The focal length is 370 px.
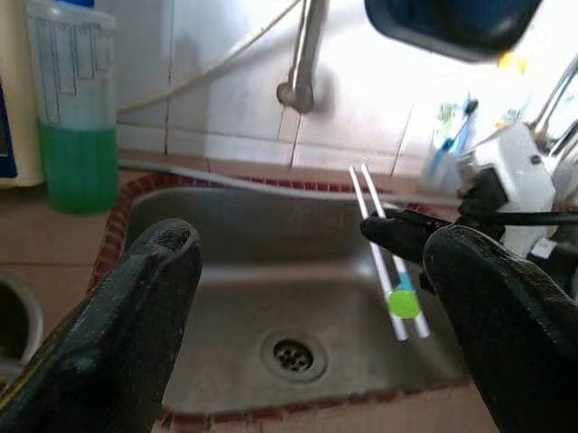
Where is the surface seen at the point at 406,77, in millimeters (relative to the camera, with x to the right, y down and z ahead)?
(184, -221, 572)

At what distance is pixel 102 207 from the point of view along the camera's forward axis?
34.2 centimetres

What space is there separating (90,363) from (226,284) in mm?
475

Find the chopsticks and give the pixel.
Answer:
[380, 269]

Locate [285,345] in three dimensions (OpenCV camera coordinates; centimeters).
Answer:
(-0.7, 16.5, 46.0)

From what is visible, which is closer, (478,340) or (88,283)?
(478,340)

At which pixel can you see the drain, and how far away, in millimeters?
(292, 354), 450 millimeters

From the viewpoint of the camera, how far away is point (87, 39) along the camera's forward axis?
27.2 centimetres

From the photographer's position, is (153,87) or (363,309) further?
(363,309)

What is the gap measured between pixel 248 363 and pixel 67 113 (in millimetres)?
318

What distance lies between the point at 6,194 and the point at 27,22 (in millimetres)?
157

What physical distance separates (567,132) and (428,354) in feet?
1.562

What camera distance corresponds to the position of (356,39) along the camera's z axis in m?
0.520

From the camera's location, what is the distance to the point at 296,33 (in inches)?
19.15

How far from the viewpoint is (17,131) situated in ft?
0.961

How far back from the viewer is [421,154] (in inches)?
25.54

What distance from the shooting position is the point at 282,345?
45.9cm

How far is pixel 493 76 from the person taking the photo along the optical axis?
57.3 centimetres

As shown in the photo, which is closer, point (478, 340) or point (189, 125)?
point (478, 340)
